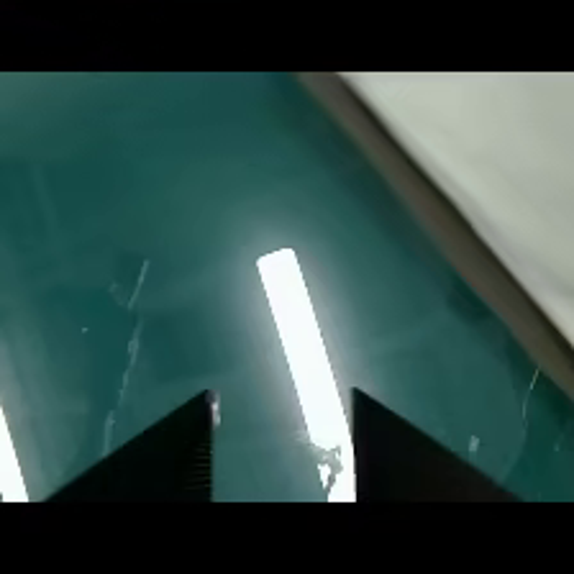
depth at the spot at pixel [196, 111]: 15.2 inches
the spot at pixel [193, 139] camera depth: 15.4 inches
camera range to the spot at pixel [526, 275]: 13.4 inches
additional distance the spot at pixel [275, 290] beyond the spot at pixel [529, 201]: 2.1 inches
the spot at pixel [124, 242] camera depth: 15.7 inches
